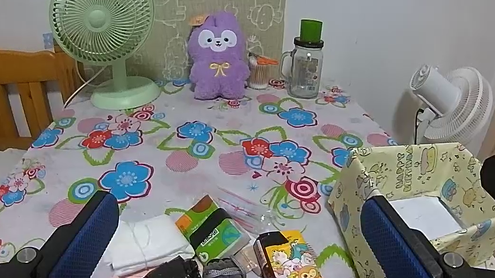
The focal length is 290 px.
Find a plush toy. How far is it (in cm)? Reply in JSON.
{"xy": [218, 58], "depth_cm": 66.0}
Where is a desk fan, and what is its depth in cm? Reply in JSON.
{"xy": [102, 25], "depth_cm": 49.0}
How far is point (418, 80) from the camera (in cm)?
75.0
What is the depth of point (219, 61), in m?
0.66
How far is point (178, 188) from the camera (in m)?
0.40
